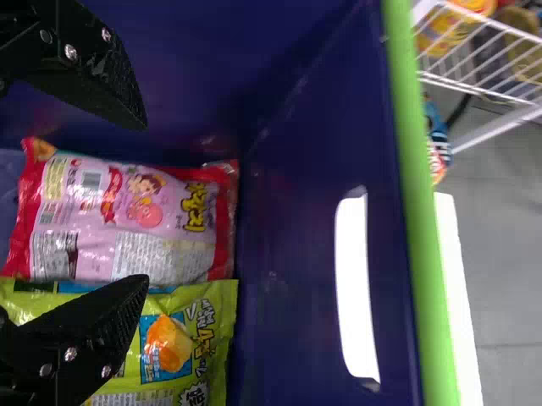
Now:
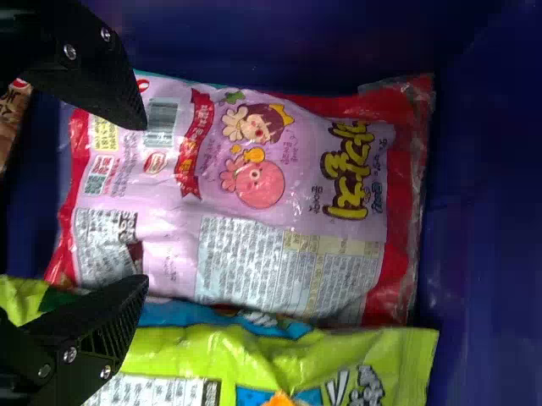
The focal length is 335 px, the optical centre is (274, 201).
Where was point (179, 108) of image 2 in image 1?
[101, 176]
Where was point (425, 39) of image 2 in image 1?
[229, 146]
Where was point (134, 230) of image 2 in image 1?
[75, 243]
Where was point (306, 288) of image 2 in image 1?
[175, 268]
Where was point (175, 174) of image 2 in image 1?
[100, 211]
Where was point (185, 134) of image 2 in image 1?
[106, 190]
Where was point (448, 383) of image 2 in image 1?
[244, 304]
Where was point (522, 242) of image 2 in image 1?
[261, 232]
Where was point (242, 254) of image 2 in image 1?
[140, 251]
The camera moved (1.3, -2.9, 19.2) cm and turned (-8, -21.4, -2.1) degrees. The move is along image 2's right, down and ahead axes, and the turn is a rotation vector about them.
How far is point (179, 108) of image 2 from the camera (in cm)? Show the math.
In image 1: (101, 176)
Lens distortion: small
With the camera's turn undone = (101, 176) rotated by (8, 21.4, 2.1) degrees = (239, 129)
Shift in x = 239 - 179 = 60 px
Pixels from centre = 239 - 274 = -35 px
Depth = (focal length × move right - pixels from centre × move ahead) / shift = (335 × 1.3 - (-35) × 19.2) / 60 = (435.5 - (-672)) / 60 = 1107.5 / 60 = 18.5 cm
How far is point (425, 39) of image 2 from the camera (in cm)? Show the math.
In image 1: (229, 146)
Lens distortion: small
With the camera's turn undone = (229, 146) rotated by (8, 21.4, 2.1) degrees = (360, 95)
Shift in x = 360 - 425 = -65 px
Pixels from centre = 360 - 274 = 86 px
Depth = (focal length × move right - pixels from centre × move ahead) / shift = (335 × 1.3 - 86 × 19.2) / (-65) = (435.5 - 1651.2) / (-65) = -1215.7 / (-65) = 18.7 cm
